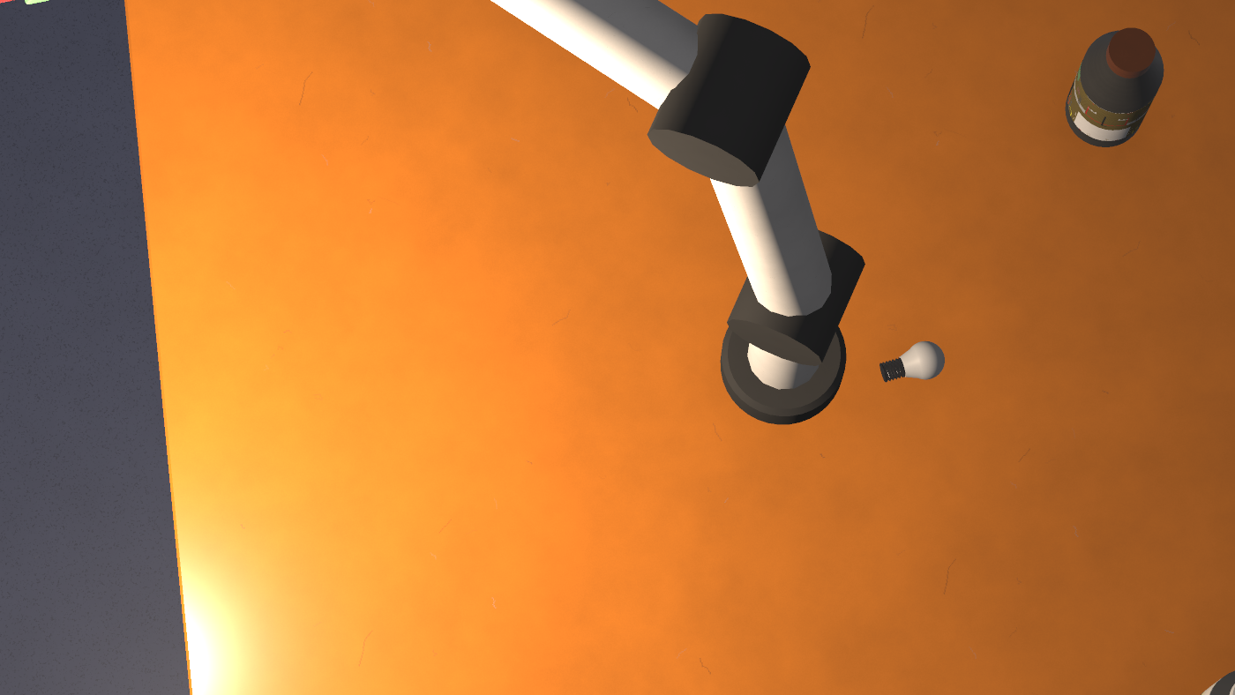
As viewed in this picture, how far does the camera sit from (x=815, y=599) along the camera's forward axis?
2197 millimetres

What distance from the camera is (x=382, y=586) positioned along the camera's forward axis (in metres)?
2.200

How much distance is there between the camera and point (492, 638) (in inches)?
86.28

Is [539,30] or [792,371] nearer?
[539,30]

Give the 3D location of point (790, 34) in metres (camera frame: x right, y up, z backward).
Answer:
(0.118, 0.214, -2.285)

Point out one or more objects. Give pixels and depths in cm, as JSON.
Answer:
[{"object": "bulb", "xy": [916, 362], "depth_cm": 220.9}]

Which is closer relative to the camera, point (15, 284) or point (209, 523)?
point (209, 523)

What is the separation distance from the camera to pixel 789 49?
5.614 feet

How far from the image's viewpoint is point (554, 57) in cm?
228.2

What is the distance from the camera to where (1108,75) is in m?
2.163

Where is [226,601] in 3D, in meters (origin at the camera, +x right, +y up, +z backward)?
(-0.257, -0.167, -2.198)

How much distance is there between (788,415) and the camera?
2193 mm

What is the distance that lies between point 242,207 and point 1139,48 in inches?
23.89

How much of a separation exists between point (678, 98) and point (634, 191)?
55.3cm

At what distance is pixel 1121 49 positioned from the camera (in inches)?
84.48

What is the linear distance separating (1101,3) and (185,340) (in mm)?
664

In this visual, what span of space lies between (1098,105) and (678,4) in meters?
0.301

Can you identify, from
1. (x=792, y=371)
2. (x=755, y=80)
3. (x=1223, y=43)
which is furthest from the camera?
(x=1223, y=43)
